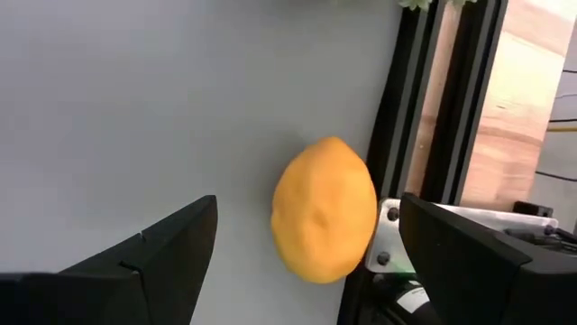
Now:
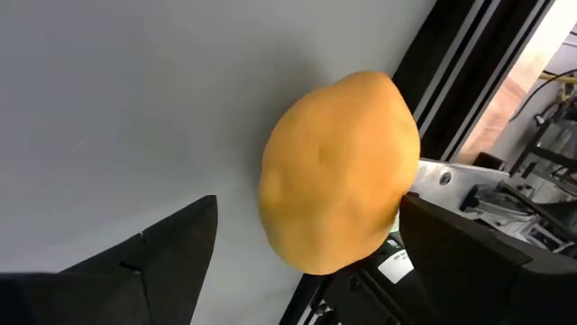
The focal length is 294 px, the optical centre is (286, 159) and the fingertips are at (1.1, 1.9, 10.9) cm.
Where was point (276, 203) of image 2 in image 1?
[277, 226]
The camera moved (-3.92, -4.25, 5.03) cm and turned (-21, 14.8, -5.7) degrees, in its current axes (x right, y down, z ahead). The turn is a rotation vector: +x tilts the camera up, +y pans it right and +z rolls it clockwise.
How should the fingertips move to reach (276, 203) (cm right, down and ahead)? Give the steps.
In image 1: (277, 226)
Lens distortion: small
Corrected for the turn = (277, 226) rotated by (21, -14.8, 5.7) degrees = (197, 112)
Disparity in y = 112 − 203 = -91 px
Pixels from centre = 112 − 159 = -47 px
Depth = (focal length × move down − pixels from centre × move ahead) / disparity = (294 × (-4.25) − (-47) × 5.03) / (-91) = (-1249.5 − (-236.41)) / (-91) = -1013.09 / (-91) = 11.1 cm
Right of the camera = (x − centre x) × depth / focal length = (276 − 286) × 11.1 / 294 = -0.4 cm
Down from the camera = (y − centre y) × depth / focal length = (203 − 159) × 11.1 / 294 = 1.7 cm
Offset = (right, down, depth) − fingertips = (-0.4, 1.7, 11.1) − (1.1, 1.9, 10.9) = (-1.5, -0.2, 0.2) cm
Between the fingers? yes
